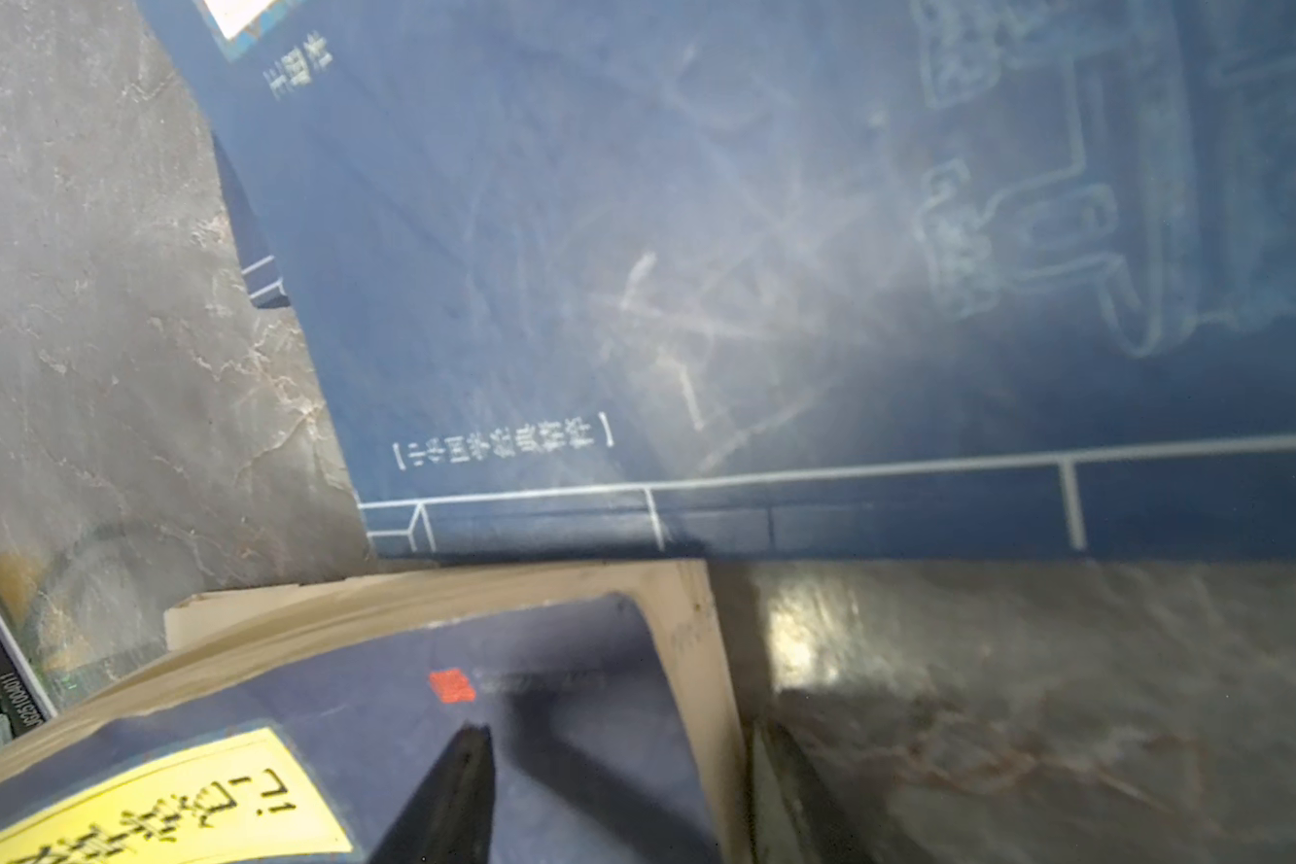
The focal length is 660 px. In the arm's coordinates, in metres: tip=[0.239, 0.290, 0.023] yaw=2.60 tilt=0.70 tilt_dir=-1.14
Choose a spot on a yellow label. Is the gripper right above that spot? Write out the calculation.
Yellow label: at (225, 801)
Where the gripper would land: (613, 762)
Error right in the picture ≈ -0.077 m
Error up in the picture ≈ -0.024 m
Picture right, in the arm's axes = (cos(yaw), sin(yaw)) = (cos(2.60), sin(2.60)) = (-0.857, 0.516)
Picture up, in the arm's axes = (-sin(yaw), cos(yaw)) = (-0.516, -0.857)
Move = error right × picture right + error up × picture up = -0.077 × (-0.857, 0.516) + (-0.024) × (-0.516, -0.857) = (0.078, -0.019) m
Target = tip + move = (0.239, 0.290) + (0.078, -0.019) = (0.317, 0.271) m
Distance to move = √(0.078² + (-0.019)²) = 0.080 m
Lined up (within 0.02 m)? 0.080 ≥ 0.02, so no
